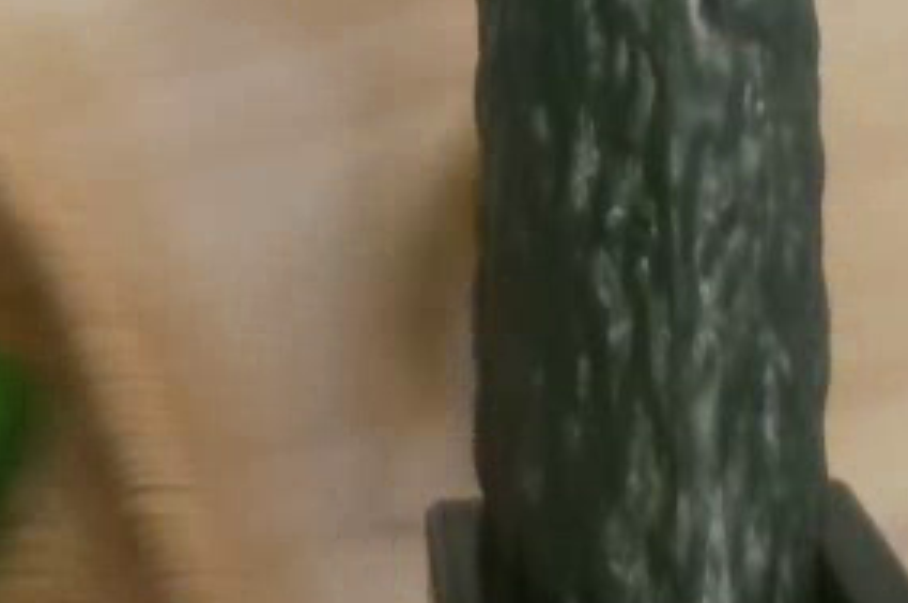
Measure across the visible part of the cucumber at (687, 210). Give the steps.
Actual size ≈ 2.8 cm
Edges: (482, 210), (819, 210)
Size in pixels = 819 - 482 = 337 px
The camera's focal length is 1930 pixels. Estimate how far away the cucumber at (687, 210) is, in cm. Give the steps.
Distance = focal length · actual size / size in pixels = 1930 · 2.8 / 337 = 16.0 cm
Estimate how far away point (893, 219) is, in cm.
39.8
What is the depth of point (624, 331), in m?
0.158
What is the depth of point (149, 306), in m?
0.431
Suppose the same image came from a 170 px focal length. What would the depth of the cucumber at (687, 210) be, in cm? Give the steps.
Distance = focal length · actual size / size in pixels = 170 · 2.8 / 337 = 1.4 cm
